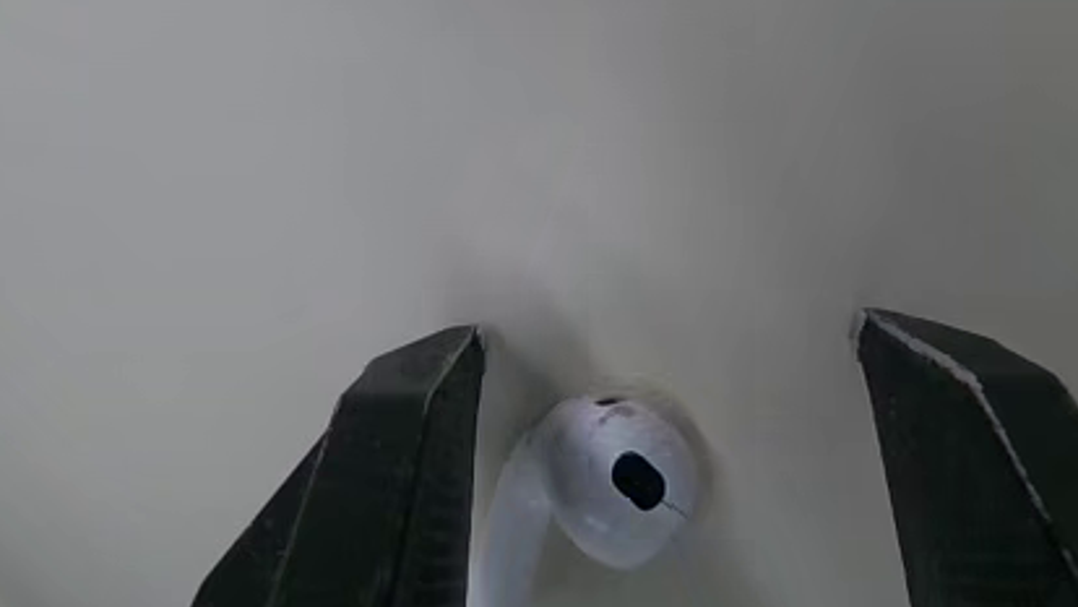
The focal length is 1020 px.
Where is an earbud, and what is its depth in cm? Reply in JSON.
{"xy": [600, 488], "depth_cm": 10.3}
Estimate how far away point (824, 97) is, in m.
0.095
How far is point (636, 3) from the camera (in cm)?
9.5
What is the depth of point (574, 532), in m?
0.104
